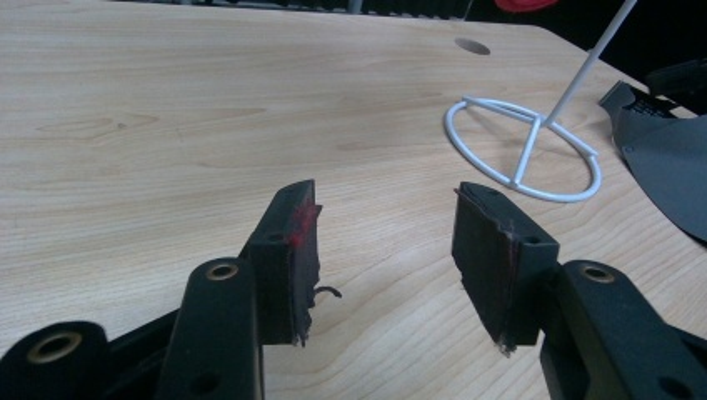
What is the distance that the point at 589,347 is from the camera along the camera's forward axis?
0.056 metres

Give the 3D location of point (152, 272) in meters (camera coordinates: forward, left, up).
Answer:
(0.160, 0.089, -0.032)

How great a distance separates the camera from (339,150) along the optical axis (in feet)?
0.829

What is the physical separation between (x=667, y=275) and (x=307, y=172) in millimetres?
244

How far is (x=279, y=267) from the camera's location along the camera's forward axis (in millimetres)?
74

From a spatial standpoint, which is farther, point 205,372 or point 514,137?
point 514,137

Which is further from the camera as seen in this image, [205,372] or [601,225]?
[601,225]

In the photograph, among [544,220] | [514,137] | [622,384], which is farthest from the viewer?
[514,137]

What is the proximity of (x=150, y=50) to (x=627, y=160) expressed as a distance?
1.400 feet

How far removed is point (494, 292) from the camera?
0.082m

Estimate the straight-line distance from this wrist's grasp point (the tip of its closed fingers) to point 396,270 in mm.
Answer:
83

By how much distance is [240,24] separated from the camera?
1.196ft

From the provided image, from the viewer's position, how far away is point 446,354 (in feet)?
0.535

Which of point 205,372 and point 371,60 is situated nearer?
point 205,372

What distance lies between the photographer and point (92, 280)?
0.497 feet

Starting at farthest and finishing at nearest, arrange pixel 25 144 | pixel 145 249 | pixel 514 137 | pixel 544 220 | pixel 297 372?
pixel 514 137 > pixel 544 220 > pixel 25 144 > pixel 145 249 > pixel 297 372

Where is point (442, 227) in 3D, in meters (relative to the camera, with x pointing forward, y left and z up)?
(0.221, -0.054, -0.016)

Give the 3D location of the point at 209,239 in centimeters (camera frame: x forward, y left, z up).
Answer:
(17.9, 7.1, -1.9)

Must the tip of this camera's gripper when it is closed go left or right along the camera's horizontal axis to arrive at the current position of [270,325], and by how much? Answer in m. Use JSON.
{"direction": "left", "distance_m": 0.027}

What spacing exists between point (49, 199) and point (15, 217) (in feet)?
0.049

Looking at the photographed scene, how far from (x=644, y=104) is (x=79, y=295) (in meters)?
0.531

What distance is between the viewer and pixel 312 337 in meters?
0.155

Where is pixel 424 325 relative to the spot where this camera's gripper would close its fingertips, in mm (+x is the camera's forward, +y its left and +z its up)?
(57, -24, -52)

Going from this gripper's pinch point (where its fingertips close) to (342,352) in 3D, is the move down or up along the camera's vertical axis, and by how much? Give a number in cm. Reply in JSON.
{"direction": "down", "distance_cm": 5.7}

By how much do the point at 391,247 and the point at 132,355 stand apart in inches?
5.93

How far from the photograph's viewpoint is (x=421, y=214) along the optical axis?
225 millimetres

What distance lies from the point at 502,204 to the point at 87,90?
0.270 metres
